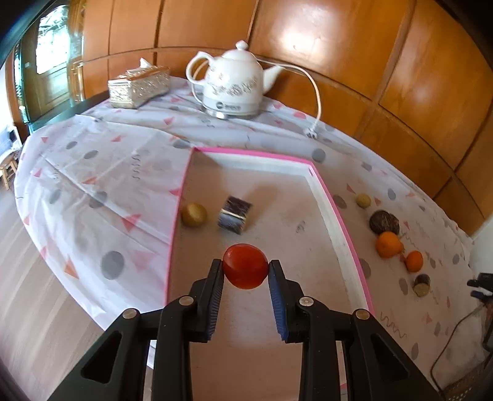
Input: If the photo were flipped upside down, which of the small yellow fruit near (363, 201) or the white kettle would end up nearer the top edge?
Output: the small yellow fruit
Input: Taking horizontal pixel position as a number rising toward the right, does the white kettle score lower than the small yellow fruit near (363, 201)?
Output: yes
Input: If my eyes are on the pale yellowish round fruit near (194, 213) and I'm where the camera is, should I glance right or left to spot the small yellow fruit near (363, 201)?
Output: right
